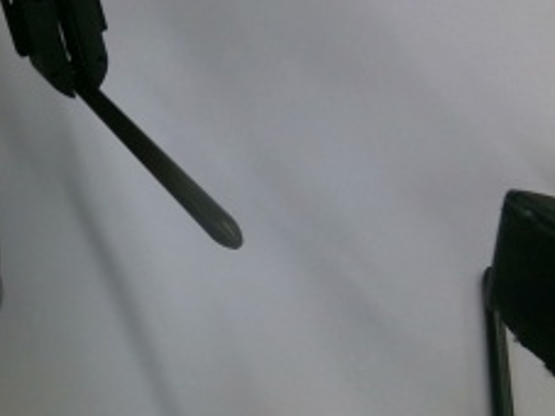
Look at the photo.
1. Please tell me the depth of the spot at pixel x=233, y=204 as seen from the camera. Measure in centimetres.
Around 26.4cm.
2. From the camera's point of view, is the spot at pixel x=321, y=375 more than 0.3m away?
No
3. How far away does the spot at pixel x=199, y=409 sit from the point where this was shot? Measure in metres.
The camera is 0.215m from the spot at pixel x=199, y=409.
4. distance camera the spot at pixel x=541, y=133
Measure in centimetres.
About 29.4cm.
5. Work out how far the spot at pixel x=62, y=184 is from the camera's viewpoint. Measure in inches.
I'd estimate 10.4in.
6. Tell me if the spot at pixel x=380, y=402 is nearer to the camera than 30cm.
Yes
